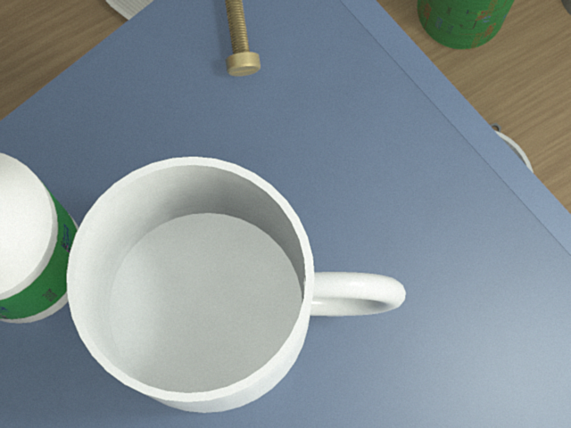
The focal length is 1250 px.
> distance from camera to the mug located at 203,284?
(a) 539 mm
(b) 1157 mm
(a) 539 mm
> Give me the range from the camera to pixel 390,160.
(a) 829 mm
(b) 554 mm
(b) 554 mm
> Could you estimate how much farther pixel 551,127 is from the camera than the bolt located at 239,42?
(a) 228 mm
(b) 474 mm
(b) 474 mm
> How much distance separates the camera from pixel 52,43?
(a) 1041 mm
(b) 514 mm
(a) 1041 mm
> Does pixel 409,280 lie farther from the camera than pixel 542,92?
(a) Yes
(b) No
(b) No
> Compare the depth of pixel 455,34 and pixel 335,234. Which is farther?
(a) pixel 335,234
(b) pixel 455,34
(b) pixel 455,34
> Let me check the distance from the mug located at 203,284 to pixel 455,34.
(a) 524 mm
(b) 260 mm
(a) 524 mm
